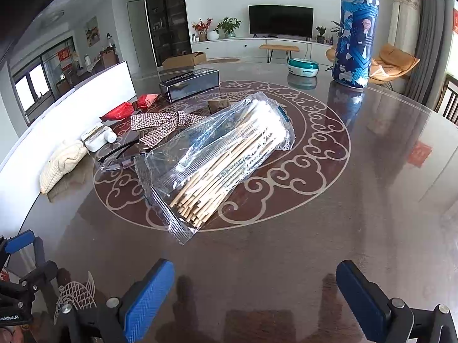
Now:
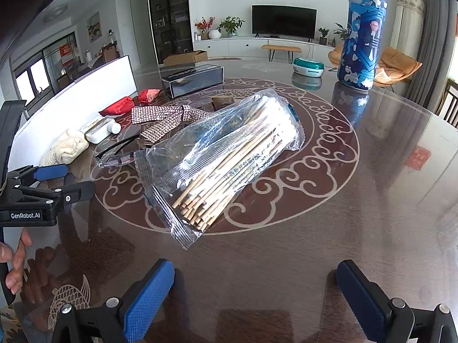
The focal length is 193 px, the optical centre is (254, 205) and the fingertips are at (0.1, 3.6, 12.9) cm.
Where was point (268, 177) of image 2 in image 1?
[260, 176]
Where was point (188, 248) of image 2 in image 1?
[185, 244]
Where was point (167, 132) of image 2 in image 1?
[164, 137]
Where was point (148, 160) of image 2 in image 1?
[147, 164]
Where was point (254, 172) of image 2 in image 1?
[245, 172]
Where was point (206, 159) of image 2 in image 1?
[199, 162]
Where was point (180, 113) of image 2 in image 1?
[176, 118]
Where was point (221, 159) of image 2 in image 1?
[213, 161]
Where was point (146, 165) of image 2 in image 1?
[145, 168]
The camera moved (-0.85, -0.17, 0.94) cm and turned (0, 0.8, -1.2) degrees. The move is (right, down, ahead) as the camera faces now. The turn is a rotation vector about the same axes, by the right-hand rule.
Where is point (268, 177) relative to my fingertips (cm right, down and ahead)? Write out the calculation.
In image 1: (260, 176)
Lens distortion: small
Without the rotation = (260, 176) rotated by (0, -0.8, 1.2) degrees = (258, 176)
Disparity in x = 258 - 268 = -10 px
Pixels from centre = 258 - 254 = 4 px
Depth = (focal length × move right - pixels from centre × move ahead) / disparity = (193 × (-0.85) - 4 × 0.94) / (-10) = (-164.05 - 3.76) / (-10) = -167.81 / (-10) = 16.8 cm
Right of the camera = (x - centre x) × depth / focal length = (268 - 254) × 16.8 / 193 = 1.2 cm
Down from the camera = (y - centre y) × depth / focal length = (177 - 205) × 16.8 / 193 = -2.4 cm
From the fingertips = (right, down, depth) - fingertips = (1.2, -2.4, 16.8) - (0.1, 3.6, 12.9) = (1.1, -6.0, 3.9) cm
If I closed now, would that point be between the fingertips? no
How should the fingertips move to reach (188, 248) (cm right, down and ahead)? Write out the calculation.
In image 1: (185, 244)
Lens distortion: small
Without the rotation = (185, 244) rotated by (0, -0.8, 1.2) degrees = (181, 243)
Disparity in x = 181 - 188 = -7 px, too small to triangulate
Depth ≈ 12.3 cm
Right of the camera ≈ -4.4 cm
Down from the camera ≈ 2.9 cm
From the fingertips = (right, down, depth) - fingertips = (-4.4, 2.9, 12.3) - (0.1, 3.6, 12.9) = (-4.5, -0.7, -0.6) cm
If I closed now, would that point be between the fingertips? maybe
